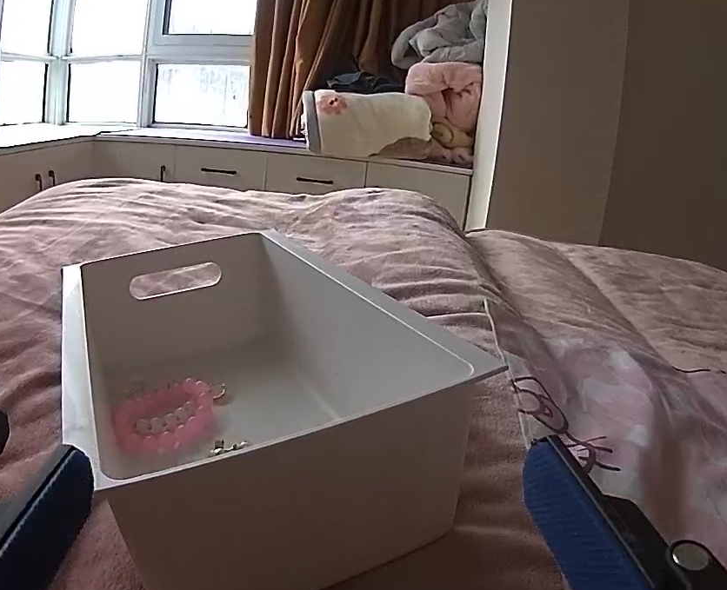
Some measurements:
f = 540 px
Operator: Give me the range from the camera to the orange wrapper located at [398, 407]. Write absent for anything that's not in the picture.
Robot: absent
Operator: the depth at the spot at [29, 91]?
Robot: 2180 mm
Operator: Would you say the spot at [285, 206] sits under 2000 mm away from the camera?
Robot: yes
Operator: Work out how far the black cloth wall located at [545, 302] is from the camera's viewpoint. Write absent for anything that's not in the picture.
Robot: absent
